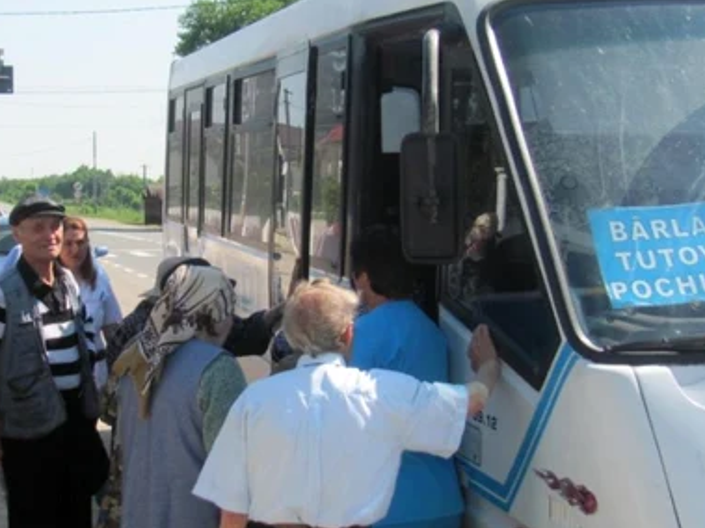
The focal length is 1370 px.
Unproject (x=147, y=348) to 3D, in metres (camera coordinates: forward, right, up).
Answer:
(4.36, -0.65, -0.27)

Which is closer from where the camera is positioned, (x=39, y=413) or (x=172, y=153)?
(x=39, y=413)

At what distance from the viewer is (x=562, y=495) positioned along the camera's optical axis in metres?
3.64

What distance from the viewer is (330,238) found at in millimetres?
5513

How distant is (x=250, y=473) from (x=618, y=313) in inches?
43.0

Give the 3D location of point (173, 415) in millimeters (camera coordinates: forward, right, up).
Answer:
(4333, -566, -481)

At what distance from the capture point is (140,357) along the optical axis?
4.37 meters

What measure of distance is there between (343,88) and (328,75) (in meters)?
0.34

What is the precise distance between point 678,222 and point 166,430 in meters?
1.69

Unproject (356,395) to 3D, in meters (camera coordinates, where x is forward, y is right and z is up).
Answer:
(3.78, 0.01, -0.36)

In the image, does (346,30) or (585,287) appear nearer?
(585,287)

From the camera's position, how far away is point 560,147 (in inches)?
155

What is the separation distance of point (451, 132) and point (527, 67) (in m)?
0.31

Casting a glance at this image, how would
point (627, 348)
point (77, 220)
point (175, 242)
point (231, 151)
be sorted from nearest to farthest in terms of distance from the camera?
point (627, 348)
point (77, 220)
point (231, 151)
point (175, 242)

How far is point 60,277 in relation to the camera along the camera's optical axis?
5952mm

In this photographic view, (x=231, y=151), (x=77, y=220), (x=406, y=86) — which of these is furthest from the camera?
(x=231, y=151)

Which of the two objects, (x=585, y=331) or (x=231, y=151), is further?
(x=231, y=151)

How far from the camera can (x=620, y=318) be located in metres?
3.67

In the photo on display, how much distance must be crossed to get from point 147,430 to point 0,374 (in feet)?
4.78

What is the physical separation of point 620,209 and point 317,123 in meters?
2.20

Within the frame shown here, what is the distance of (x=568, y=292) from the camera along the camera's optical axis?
12.2 ft

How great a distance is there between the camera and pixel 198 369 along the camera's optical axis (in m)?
4.30

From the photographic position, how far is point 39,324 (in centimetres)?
571
